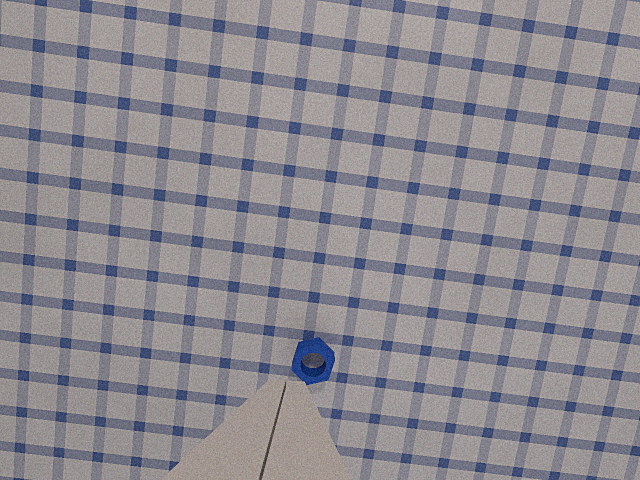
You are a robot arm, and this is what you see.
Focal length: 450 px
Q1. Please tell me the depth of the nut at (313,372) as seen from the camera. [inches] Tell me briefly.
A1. That's 7.4 inches.

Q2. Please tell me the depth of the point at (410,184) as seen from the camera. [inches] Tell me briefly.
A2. That's 7.1 inches.

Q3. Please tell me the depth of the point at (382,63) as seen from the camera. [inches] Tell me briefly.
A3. That's 6.9 inches.

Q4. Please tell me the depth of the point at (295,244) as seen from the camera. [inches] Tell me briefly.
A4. That's 7.2 inches.

